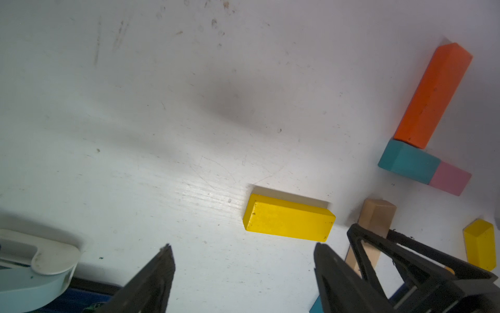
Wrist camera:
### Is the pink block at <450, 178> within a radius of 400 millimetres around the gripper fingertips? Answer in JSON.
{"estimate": true}

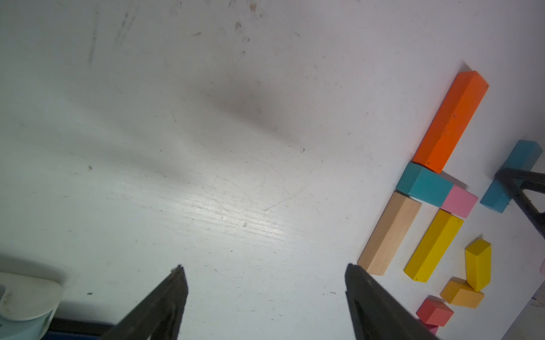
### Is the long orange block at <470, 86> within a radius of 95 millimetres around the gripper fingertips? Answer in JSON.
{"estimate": false}

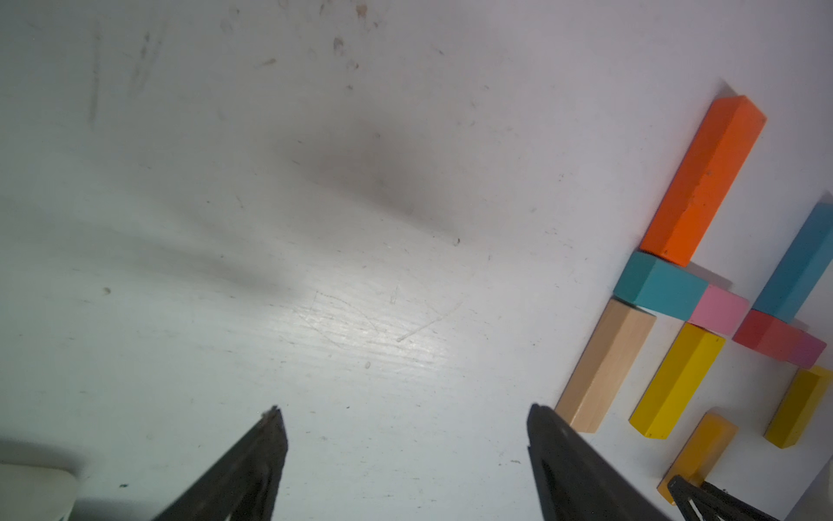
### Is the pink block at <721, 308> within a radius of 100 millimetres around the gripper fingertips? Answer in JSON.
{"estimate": false}

